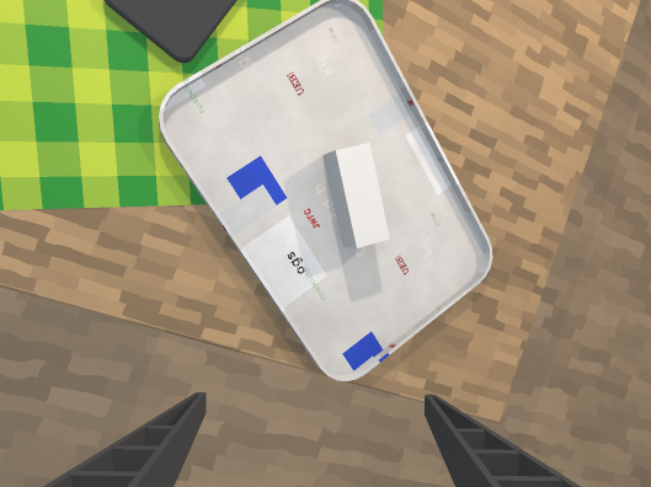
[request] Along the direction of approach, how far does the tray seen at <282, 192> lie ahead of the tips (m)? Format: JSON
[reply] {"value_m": 0.269}
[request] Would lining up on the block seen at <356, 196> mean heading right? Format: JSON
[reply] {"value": true}
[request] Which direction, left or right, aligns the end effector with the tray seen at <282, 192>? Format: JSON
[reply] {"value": "left"}
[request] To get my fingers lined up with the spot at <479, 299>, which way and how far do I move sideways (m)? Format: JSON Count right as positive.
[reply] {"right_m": 0.159}
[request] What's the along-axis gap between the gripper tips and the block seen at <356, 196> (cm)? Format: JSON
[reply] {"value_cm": 25.7}
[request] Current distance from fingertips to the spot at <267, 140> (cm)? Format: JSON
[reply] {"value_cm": 29.1}
